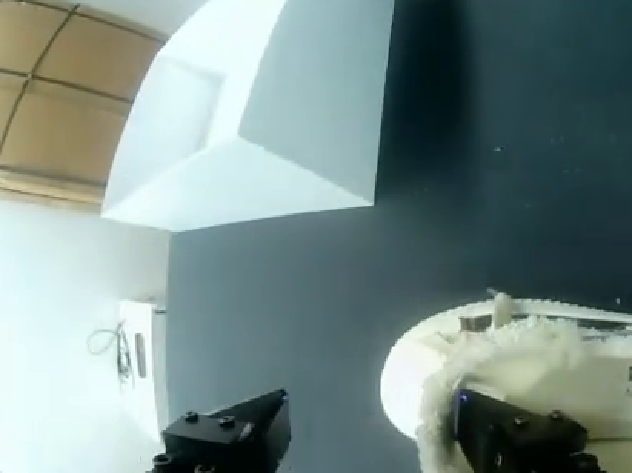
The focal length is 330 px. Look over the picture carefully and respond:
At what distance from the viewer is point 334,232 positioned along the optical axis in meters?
0.292

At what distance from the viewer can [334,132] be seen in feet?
0.753

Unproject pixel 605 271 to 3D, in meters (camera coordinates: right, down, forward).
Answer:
(0.180, 0.015, 0.144)

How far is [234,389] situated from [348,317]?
0.190 metres

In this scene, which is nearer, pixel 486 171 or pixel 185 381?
pixel 486 171

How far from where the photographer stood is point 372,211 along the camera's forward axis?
27.0 centimetres

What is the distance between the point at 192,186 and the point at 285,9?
15.2 centimetres

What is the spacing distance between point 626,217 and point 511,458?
0.631ft

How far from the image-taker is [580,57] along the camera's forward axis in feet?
0.562

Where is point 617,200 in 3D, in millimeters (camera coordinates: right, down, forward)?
(194, -33, 145)

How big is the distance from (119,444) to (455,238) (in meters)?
1.503

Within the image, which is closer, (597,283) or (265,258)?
(597,283)

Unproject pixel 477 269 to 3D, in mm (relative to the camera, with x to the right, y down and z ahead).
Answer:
(111, 21, 204)

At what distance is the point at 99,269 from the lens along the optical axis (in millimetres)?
1058

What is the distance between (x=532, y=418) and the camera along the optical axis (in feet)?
0.193

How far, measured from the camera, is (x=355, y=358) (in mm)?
252

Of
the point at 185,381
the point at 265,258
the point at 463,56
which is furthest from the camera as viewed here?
the point at 185,381

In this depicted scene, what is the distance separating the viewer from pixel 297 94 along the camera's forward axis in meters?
0.199

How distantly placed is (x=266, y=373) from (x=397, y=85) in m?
0.318

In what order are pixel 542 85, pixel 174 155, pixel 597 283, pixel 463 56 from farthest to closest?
pixel 174 155 → pixel 463 56 → pixel 542 85 → pixel 597 283

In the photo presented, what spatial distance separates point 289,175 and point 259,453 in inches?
7.00

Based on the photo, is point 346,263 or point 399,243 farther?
point 346,263

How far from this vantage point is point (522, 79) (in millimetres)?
204
